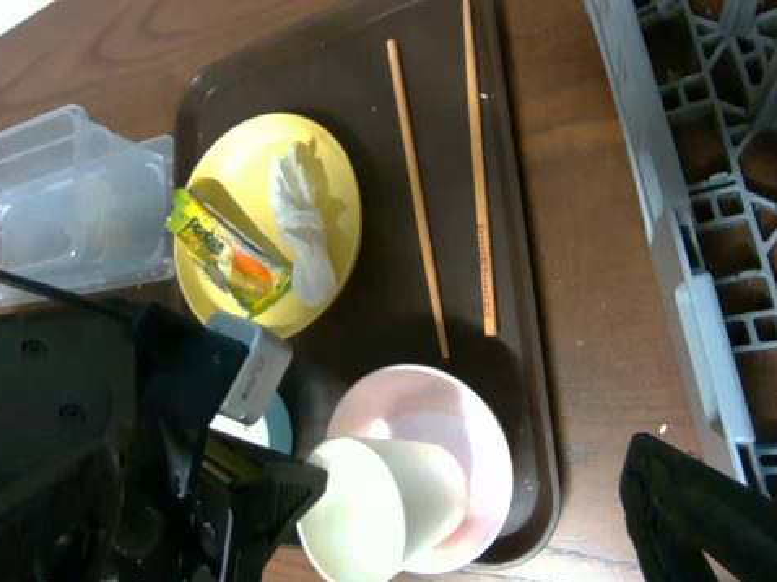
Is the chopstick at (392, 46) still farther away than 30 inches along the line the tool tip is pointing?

no

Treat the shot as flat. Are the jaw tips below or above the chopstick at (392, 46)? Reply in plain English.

In the shot, the jaw tips are below the chopstick at (392, 46).

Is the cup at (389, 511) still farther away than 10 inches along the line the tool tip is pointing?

no

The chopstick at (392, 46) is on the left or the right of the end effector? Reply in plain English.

To center on the chopstick at (392, 46), the arm must translate right.

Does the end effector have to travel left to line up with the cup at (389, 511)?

no

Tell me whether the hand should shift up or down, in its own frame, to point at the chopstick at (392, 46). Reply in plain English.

For pointing at the chopstick at (392, 46), the required vertical shift in the gripper's frame is up.

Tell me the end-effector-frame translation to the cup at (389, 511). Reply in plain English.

The fingertips will meet the cup at (389, 511) after a gripper-frame move of 0.5 inches right, 5.6 inches down and 4.9 inches forward.

